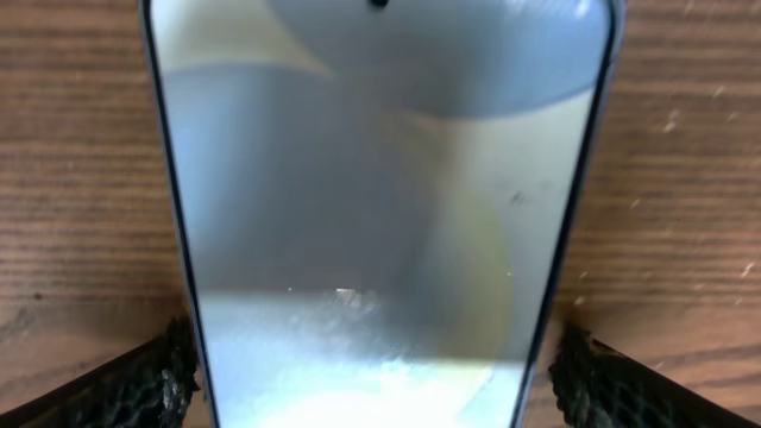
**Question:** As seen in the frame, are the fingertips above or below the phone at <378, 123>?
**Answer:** below

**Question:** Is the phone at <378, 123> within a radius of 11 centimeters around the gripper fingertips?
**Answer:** yep

